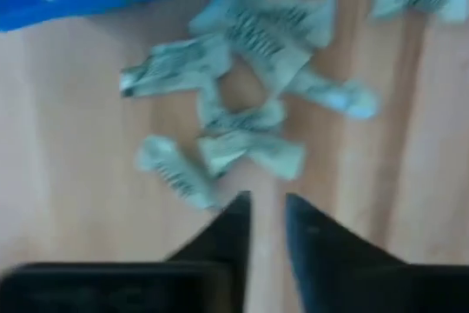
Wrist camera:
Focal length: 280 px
Prompt: Side of the pale green packet at (160, 157) with respect to the end effector: left or right?
Response: left

Prompt: how do i move the hand so it points straight at the blue basket at (5, 16), left/right and up/down
(in inches) Number only. Count left and down as positive.
Response: 3.5, -2.7

Prompt: Given the gripper's current pointing direction, how far ahead of the fingertips is the blue basket at (5, 16)? (in inches) Number only.
Response: 0.2

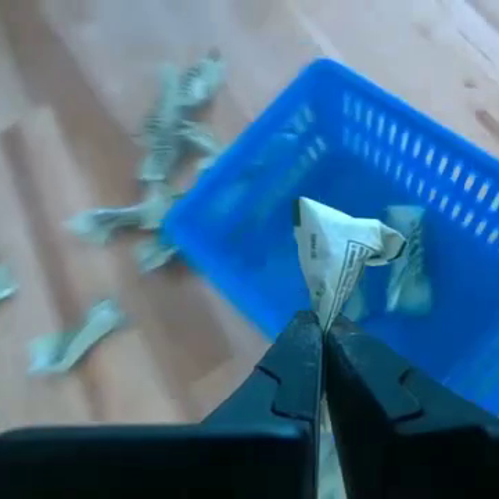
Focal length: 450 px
Prompt: Side of the blue basket at (338, 146) with respect to the end effector: left or right?
Response: right

Prompt: Given the gripper's current pointing direction, how far ahead of the fingertips is the blue basket at (338, 146)? (in inches) Number only.
Response: 6.0

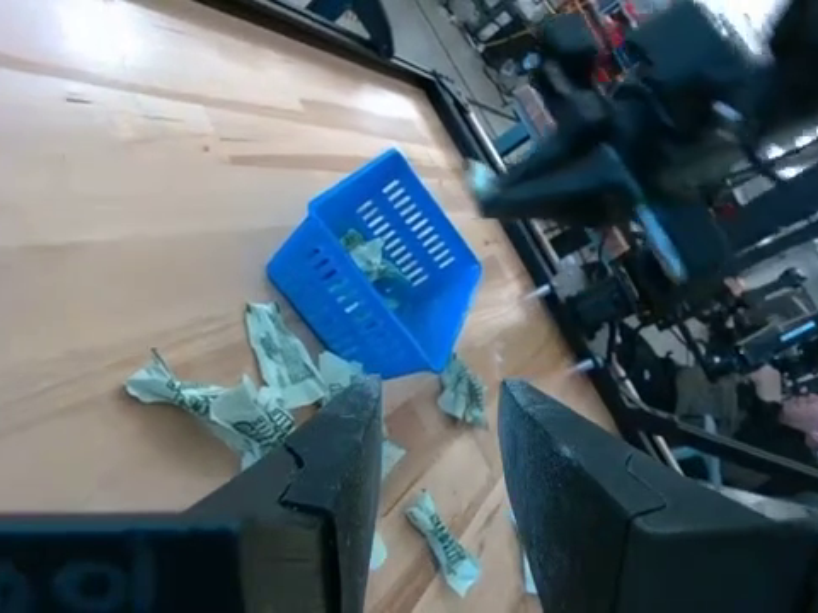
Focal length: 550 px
Prompt: Given the gripper's current pointing direction, how far ahead of the fingertips is the blue basket at (399, 339)? (in inches) Number only.
Response: 6.9

